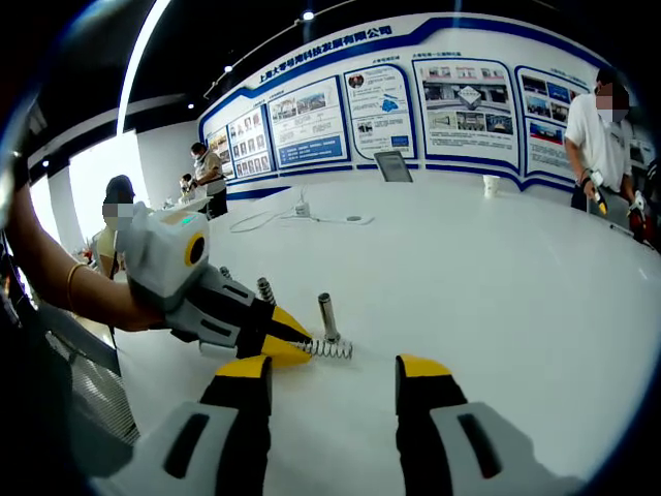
**How far is the spot at pixel x=503, y=330 from me, looking through this camera (cm)?**
17.6 cm

**What's the straight distance from the spot at pixel x=471, y=397 over to the spring near x=325, y=348 (cm)?**
14.4 cm

**Please tell me the depth of the spot at pixel x=157, y=278 as seen from the camera. (Unit: cm)**
11.6 cm

**nearer the camera? the spring near x=325, y=348 or the spot at pixel x=471, y=397**
the spot at pixel x=471, y=397

**Give the depth of the spot at pixel x=492, y=367 relative to the camera. (Unit: cm)**
14.3 cm

**Estimate the true distance between the spot at pixel x=503, y=330 and the spot at pixel x=431, y=248. (Unit: cm)**
21.5 cm

**how far is it the spot at pixel x=492, y=367 to the spot at pixel x=493, y=114
(Unit: cm)**
218.3 cm

**What's the range from the camera to the spot at pixel x=411, y=143 (cm)?**
185.2 cm

